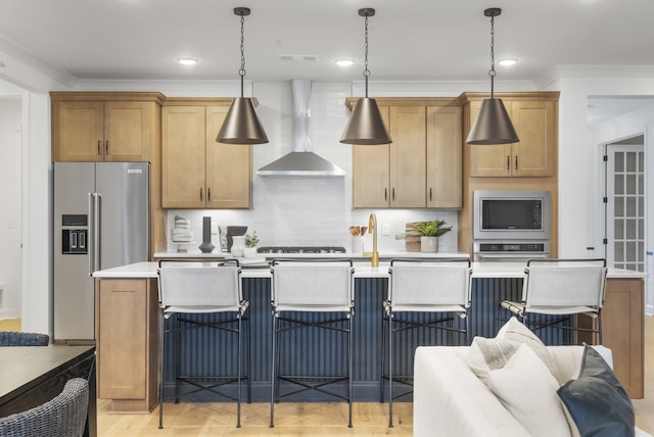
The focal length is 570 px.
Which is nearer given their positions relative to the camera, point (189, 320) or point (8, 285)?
point (189, 320)

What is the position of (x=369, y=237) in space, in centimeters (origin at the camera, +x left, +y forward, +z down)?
(-45, 607, 20)

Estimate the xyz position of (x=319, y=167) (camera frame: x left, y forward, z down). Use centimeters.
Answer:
(7, 555, -49)

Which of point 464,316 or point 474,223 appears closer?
point 464,316

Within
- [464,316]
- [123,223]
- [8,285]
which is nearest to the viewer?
[464,316]

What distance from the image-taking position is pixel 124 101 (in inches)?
217

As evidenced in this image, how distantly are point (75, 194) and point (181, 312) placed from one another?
8.32 feet

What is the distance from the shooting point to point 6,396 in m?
1.42

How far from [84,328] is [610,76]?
17.9 ft

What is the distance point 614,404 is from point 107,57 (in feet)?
15.8

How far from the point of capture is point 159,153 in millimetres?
5656

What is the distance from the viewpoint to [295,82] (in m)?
5.77

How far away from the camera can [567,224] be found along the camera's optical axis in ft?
17.7

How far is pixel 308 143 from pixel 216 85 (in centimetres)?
112

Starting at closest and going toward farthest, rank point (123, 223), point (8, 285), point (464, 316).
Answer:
point (464, 316) < point (123, 223) < point (8, 285)

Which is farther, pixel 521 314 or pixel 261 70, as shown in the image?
pixel 261 70

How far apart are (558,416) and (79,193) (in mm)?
4866

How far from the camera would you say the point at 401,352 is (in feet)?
12.1

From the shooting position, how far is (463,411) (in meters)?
1.57

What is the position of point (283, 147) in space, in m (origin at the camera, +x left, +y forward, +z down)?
(0.45, 5.99, -0.74)

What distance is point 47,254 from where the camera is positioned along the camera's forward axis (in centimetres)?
545

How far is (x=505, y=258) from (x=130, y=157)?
12.1ft

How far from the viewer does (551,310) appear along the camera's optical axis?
10.9 feet
